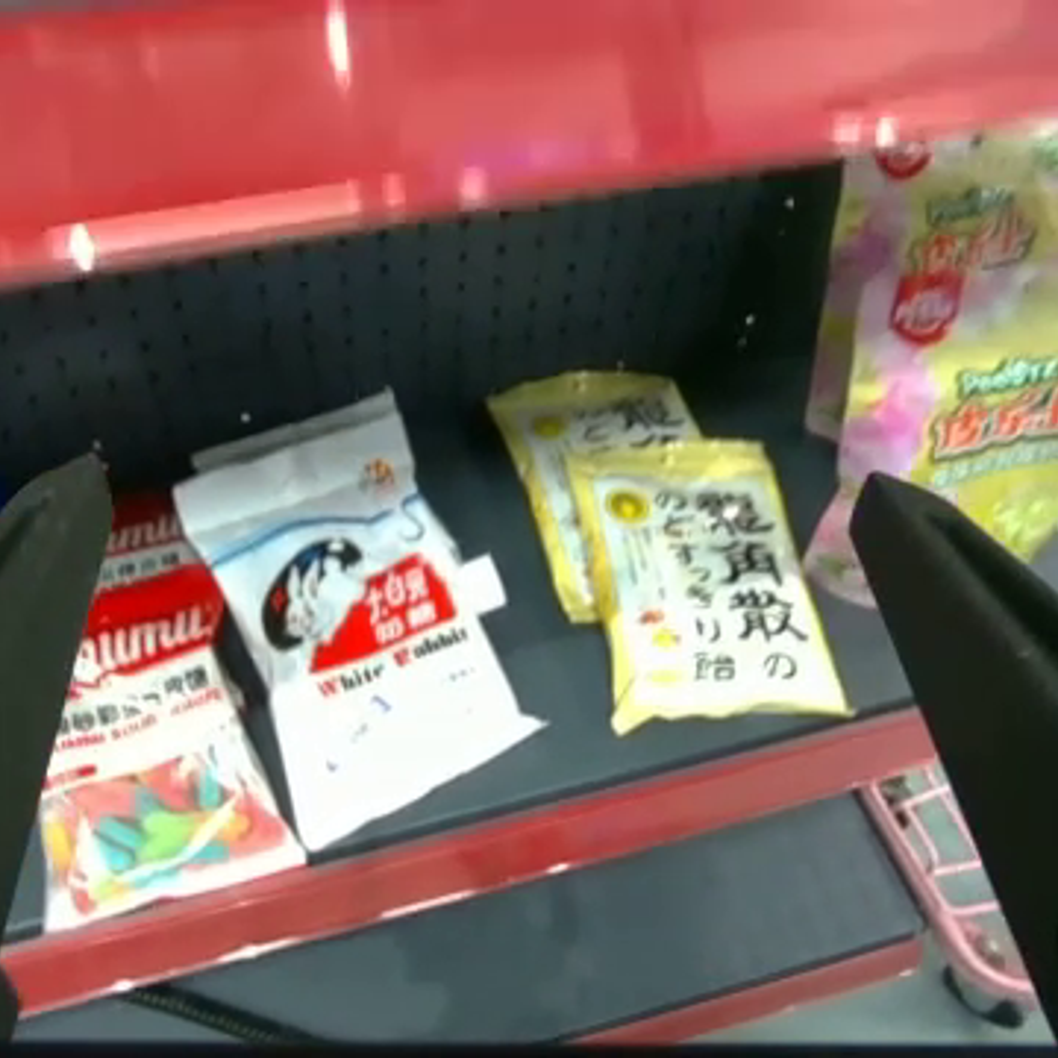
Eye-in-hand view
The estimate for the length of the white candy bag located at (310, 524) is 21.3 centimeters.
The estimated width of the yellow lozenge packet located at (700, 592) is 12.5 centimeters.
Taking depth into account, the yellow lozenge packet located at (700, 592) and the white candy bag located at (310, 524) are 22.7 centimeters apart.
Edge to edge, the white candy bag located at (310, 524) spans 11.8 centimeters.
The range from the camera to the white candy bag located at (310, 524) is 54.7 centimeters.
